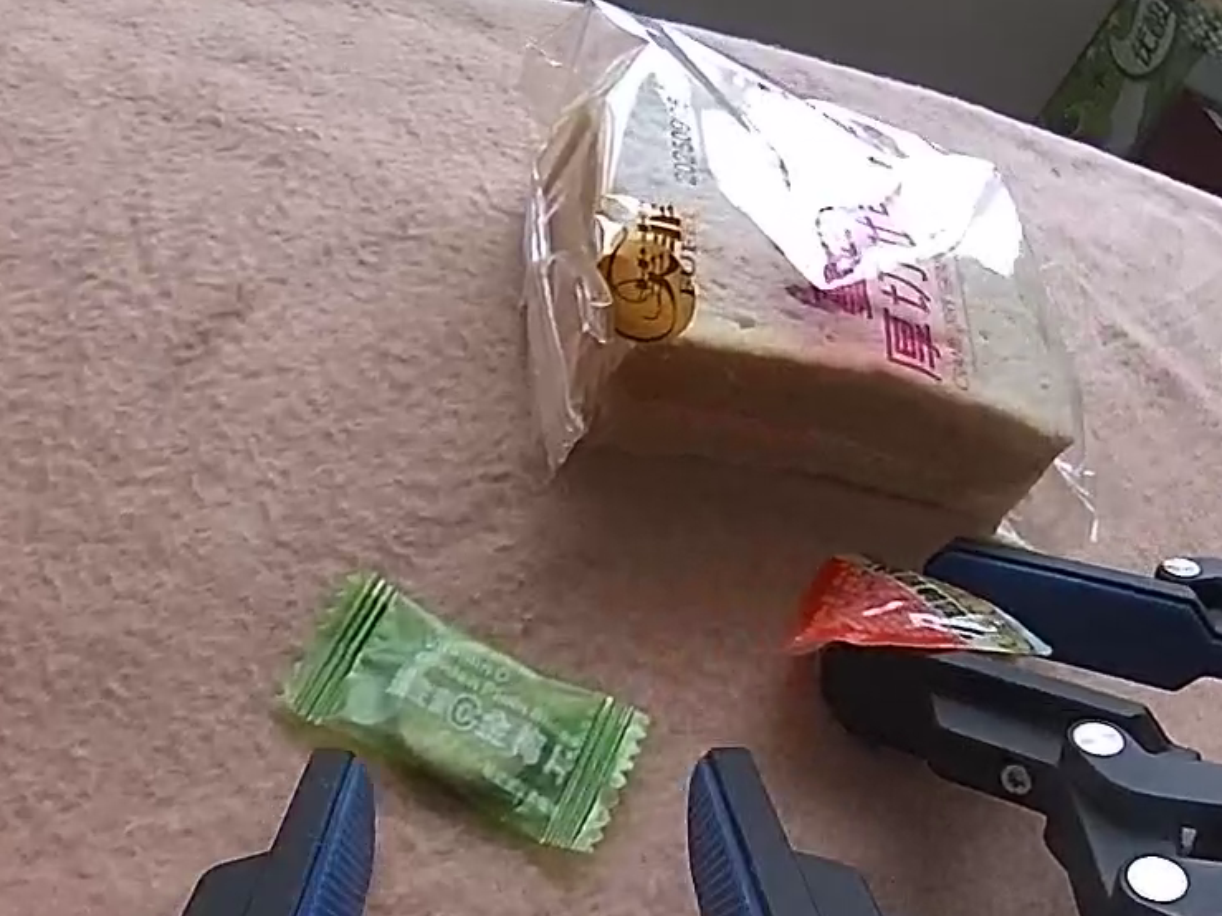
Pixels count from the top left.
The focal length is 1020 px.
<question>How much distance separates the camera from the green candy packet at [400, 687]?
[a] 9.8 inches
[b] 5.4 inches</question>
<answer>[b] 5.4 inches</answer>
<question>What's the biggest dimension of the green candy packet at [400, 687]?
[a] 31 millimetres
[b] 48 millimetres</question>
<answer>[b] 48 millimetres</answer>
